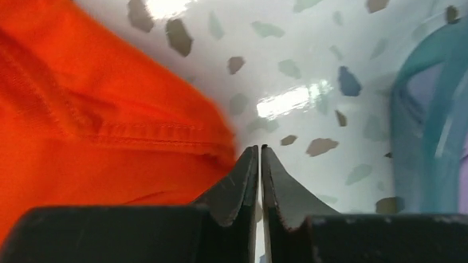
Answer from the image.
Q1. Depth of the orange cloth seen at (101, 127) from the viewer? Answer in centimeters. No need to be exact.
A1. 16

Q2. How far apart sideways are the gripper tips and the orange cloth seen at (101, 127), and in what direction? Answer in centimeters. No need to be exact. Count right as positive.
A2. -8

